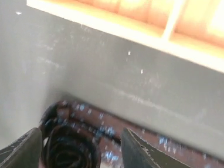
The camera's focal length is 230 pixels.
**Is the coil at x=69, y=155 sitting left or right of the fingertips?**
Left.

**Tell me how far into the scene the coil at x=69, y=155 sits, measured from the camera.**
About 0.26 m.

